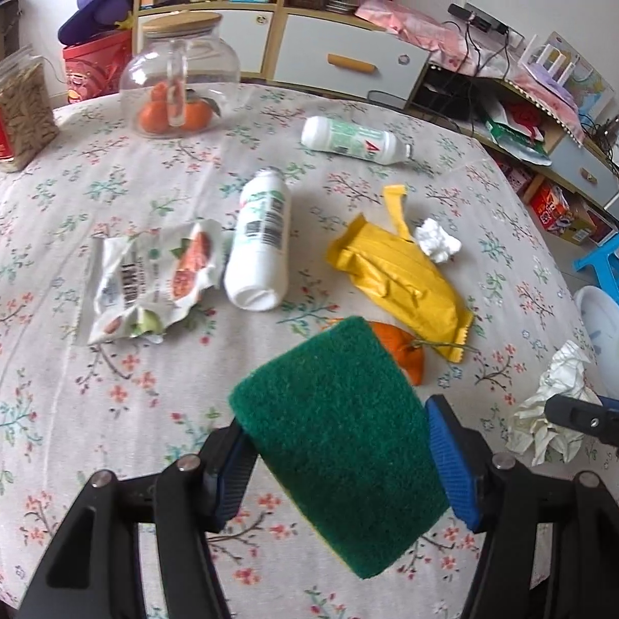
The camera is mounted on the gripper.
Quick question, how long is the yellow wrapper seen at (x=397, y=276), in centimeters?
Maybe 12.1 centimeters.
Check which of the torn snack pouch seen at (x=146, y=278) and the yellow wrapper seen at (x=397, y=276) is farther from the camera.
The yellow wrapper, it's more distant.
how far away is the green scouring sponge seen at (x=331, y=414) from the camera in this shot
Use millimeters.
Around 98 millimeters.
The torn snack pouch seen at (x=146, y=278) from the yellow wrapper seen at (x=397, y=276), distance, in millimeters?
I get 171 millimeters.
